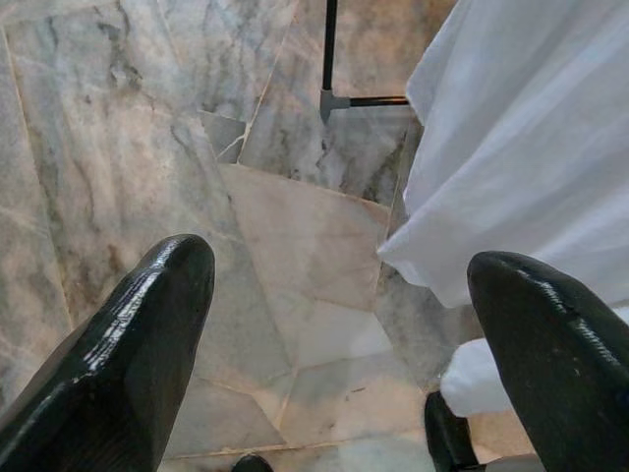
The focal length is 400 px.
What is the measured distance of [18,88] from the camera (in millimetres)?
767

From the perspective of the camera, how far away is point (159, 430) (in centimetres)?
7.2

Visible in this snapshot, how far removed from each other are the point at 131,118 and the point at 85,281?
324mm

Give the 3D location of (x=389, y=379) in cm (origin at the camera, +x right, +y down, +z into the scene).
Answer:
(12.1, 24.3, 66.4)

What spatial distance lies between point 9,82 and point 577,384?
100.8cm

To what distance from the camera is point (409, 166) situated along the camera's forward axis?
2.618 ft

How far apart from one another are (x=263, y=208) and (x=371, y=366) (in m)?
0.337

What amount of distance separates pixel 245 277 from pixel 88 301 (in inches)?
10.21

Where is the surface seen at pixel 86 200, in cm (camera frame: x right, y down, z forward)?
(-41.5, -6.1, 71.1)

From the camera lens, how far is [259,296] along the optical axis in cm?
68.6

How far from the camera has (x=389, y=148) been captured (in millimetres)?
806

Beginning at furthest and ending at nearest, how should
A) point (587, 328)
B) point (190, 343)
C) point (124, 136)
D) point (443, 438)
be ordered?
point (124, 136)
point (443, 438)
point (190, 343)
point (587, 328)

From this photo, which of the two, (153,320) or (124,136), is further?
(124,136)

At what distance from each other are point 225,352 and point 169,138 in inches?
16.47

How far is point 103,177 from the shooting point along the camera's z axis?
28.63 inches

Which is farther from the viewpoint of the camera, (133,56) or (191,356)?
(133,56)

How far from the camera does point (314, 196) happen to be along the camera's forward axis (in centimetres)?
75.6

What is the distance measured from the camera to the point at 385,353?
677 mm

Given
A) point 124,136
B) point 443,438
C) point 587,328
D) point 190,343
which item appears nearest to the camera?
point 587,328

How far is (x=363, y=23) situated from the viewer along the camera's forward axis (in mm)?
902

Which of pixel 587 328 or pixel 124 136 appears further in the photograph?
pixel 124 136

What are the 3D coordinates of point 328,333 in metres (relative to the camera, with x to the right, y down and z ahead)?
(0.019, 0.170, 0.678)

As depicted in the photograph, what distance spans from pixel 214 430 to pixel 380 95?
2.329 feet
